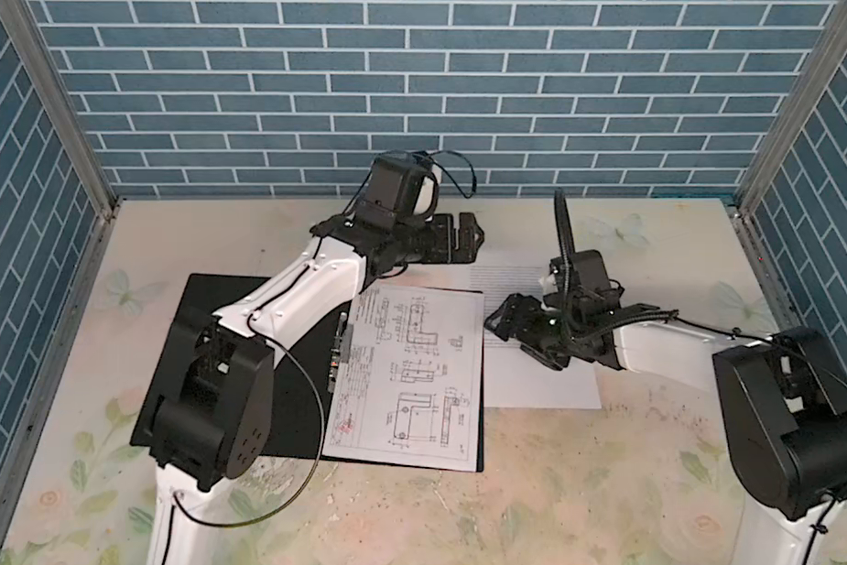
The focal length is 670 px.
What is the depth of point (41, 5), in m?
0.988
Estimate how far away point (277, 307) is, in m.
0.607
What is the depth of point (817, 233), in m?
1.085
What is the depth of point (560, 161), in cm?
121.9
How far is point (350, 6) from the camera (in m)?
0.988
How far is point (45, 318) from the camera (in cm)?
107.9
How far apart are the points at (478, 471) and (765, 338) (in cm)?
44.9
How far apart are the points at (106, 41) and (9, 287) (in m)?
0.398
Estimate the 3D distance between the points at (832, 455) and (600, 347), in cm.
26.7
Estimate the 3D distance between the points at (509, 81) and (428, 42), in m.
0.149
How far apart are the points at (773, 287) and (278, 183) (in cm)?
90.8
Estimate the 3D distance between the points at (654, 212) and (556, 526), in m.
0.628
